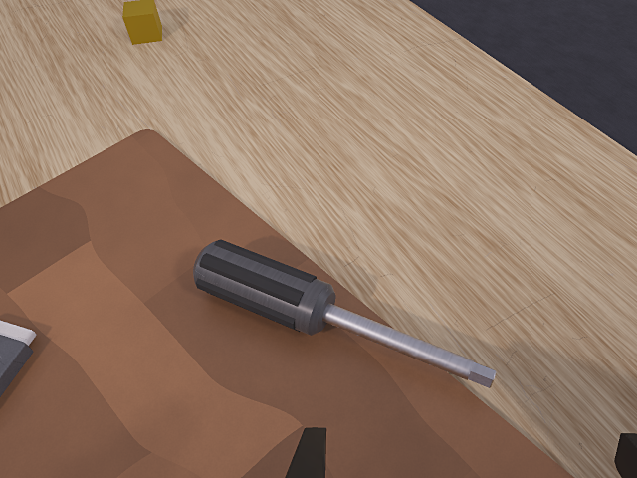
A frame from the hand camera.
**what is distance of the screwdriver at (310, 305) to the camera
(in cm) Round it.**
About 24 cm.

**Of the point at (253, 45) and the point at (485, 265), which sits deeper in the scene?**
Probably the point at (253, 45).

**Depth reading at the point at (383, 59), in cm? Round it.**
That's 40 cm.

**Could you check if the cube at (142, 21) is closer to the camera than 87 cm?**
Yes

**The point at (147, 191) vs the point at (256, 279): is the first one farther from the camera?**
Yes

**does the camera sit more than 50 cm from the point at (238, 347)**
No

